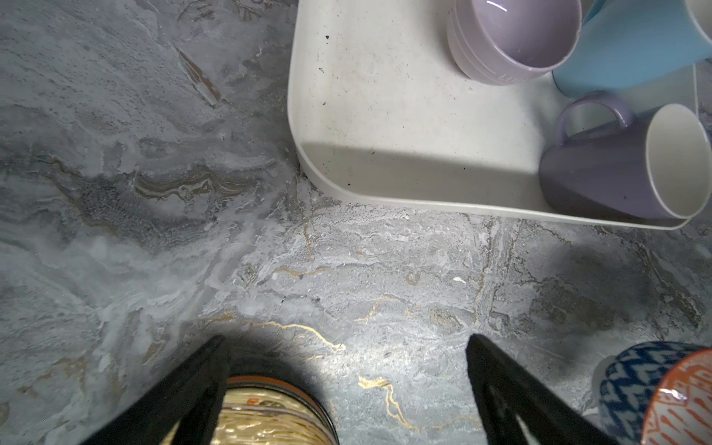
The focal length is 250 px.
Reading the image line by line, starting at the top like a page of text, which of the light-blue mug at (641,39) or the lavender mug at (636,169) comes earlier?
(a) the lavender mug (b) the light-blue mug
(b) the light-blue mug
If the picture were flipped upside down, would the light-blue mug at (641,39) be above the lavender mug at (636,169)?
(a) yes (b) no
(b) no
